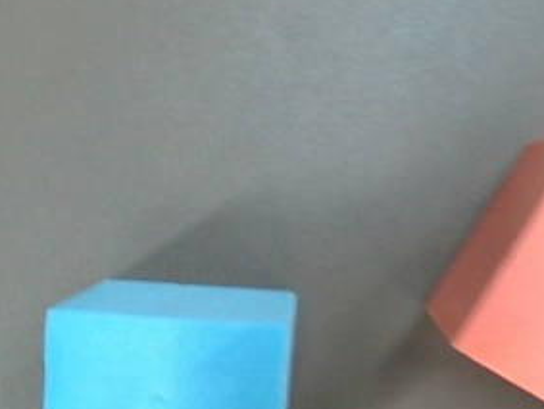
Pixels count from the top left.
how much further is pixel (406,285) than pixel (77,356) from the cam 60 millimeters
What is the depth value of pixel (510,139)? 230 millimeters
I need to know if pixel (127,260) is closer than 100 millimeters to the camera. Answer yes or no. No
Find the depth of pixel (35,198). 241 millimeters
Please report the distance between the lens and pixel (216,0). 235 millimeters
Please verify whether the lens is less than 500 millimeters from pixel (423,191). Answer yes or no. Yes
